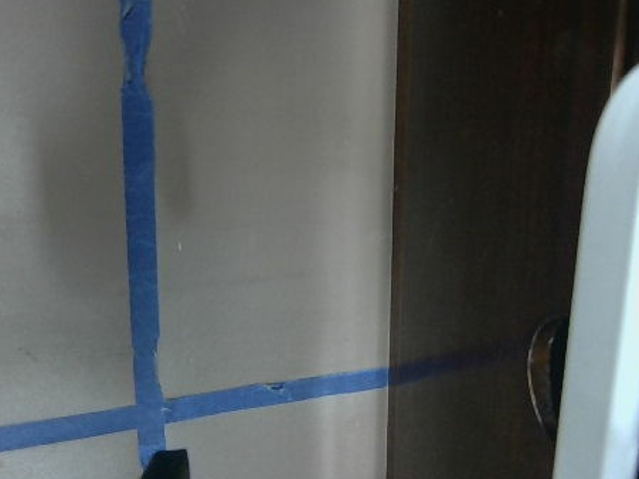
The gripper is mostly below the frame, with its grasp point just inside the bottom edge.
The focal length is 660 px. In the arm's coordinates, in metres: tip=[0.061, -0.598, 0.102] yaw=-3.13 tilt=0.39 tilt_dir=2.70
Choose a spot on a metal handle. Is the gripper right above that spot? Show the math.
Metal handle: pixel (628, 309)
Where the gripper would land: (270, 302)
Error right in the image ≈ 0.031 m
Error up in the image ≈ 0.051 m
Image right, in the arm's axes = (cos(yaw), sin(yaw)) = (cos(-3.13), sin(-3.13)) = (-1.000, -0.012)
Image up, in the arm's axes = (-sin(yaw), cos(yaw)) = (0.012, -1.000)
Move = error right · image right + error up · image up = 0.031 · (-1.000, -0.012) + 0.051 · (0.012, -1.000) = (-0.030, -0.051) m
Target = tip + move = (0.061, -0.598) + (-0.030, -0.051) = (0.031, -0.649) m
Distance to move = √((-0.030)² + (-0.051)²) = 0.059 m
Lined up (within 0.02 m)? 0.059 ≥ 0.02, so no
